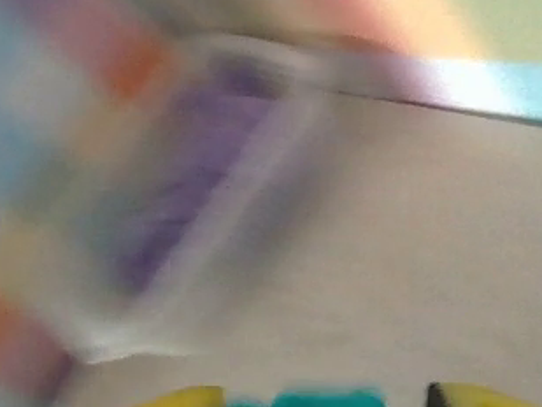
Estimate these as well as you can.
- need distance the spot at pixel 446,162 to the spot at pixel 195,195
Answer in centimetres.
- 25.8 cm
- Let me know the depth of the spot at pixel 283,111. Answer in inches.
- 27.1 in
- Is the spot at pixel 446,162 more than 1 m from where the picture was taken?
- no
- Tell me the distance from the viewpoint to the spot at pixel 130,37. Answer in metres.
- 0.831 m
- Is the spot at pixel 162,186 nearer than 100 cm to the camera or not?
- yes
